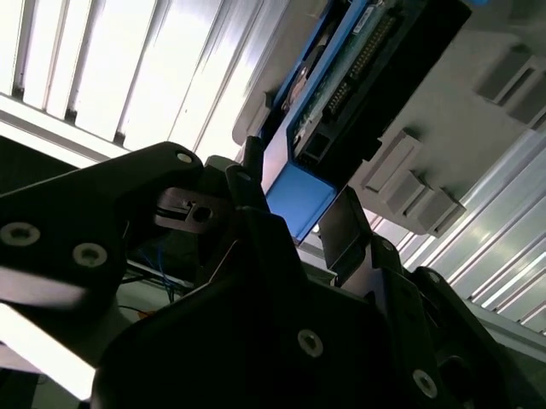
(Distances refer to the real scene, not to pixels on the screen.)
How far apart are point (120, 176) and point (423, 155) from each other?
0.26 m

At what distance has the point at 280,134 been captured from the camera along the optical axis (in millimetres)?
158

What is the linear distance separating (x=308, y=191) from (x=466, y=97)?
0.20 m

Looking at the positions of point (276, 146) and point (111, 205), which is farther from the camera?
point (276, 146)

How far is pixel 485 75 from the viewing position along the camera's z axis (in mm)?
247

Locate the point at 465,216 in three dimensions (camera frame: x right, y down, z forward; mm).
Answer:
(183, 13, 318)

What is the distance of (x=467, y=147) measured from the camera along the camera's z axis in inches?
10.91

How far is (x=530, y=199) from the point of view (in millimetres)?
309

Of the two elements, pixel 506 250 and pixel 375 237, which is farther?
pixel 506 250

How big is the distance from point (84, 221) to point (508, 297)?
17.42 inches

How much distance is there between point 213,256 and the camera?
100mm

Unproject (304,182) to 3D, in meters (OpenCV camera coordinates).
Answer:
(0.012, -0.007, 0.123)

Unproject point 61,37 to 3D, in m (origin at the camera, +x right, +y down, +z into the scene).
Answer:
(-0.152, -0.119, 0.241)

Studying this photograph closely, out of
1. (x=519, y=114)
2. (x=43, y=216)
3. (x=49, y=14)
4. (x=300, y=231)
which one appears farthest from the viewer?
(x=519, y=114)

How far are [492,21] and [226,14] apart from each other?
0.602ft

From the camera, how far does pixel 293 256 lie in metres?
0.08

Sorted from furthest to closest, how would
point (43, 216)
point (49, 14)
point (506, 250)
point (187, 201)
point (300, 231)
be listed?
point (506, 250), point (49, 14), point (300, 231), point (187, 201), point (43, 216)

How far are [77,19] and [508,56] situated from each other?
306 mm

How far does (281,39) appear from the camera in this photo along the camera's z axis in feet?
0.77

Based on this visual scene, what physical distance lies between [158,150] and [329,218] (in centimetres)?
7.9

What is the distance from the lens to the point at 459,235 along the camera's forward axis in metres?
0.33

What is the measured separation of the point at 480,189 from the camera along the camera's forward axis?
0.30 m

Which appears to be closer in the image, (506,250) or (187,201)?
(187,201)
